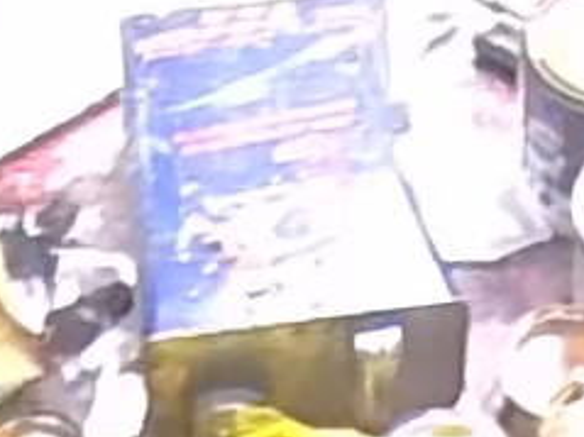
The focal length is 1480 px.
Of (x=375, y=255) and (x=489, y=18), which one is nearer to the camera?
(x=375, y=255)

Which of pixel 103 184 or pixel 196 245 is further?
pixel 103 184

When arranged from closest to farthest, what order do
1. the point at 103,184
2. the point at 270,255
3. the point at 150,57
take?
the point at 270,255 → the point at 150,57 → the point at 103,184

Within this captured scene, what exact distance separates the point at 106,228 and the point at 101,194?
30 mm

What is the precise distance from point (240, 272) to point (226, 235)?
0.03 meters

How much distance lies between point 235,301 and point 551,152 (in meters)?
0.22

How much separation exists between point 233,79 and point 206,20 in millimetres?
66

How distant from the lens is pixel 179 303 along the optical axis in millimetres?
738

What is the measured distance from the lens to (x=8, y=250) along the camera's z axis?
896 millimetres

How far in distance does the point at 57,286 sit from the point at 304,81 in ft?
0.64

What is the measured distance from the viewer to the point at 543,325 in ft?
2.62

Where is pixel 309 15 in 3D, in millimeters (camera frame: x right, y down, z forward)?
(10, -119, 867)

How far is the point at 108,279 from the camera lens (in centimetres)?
88.8

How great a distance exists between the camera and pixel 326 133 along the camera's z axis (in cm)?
79.8

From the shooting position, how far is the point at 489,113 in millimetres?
989

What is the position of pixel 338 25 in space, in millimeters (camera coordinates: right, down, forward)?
(27, -111, 852)

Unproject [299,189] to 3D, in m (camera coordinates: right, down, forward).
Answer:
(0.004, -0.015, 0.781)

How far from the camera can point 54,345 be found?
0.85 m

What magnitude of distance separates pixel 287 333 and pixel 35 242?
8.79 inches

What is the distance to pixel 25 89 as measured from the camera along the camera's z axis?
192.6 centimetres

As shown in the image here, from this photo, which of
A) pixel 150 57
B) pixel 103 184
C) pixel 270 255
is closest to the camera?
pixel 270 255

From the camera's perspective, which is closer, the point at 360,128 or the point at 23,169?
the point at 360,128

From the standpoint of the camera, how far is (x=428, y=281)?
75.4cm
